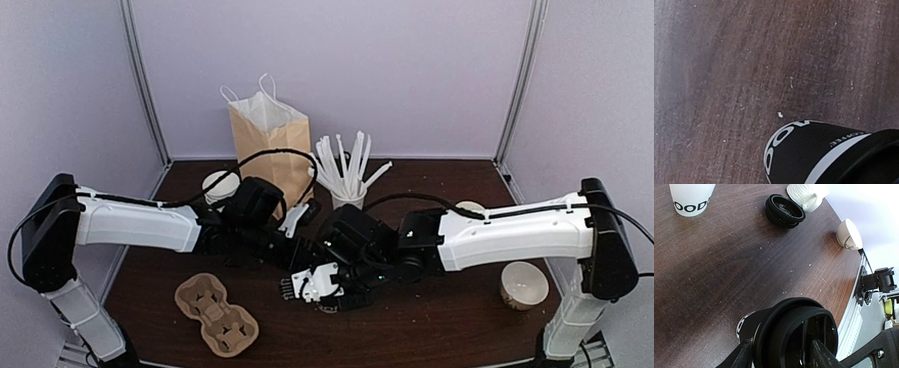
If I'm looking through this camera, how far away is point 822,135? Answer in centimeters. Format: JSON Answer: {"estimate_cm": 14.5}
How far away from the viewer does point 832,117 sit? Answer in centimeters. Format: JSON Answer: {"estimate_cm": 22.1}
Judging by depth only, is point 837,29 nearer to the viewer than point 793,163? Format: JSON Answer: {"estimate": false}
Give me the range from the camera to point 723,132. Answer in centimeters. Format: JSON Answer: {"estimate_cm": 19.4}
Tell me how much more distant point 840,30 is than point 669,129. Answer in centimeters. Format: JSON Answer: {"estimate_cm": 3.4}
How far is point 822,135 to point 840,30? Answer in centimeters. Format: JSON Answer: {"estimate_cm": 10.8}
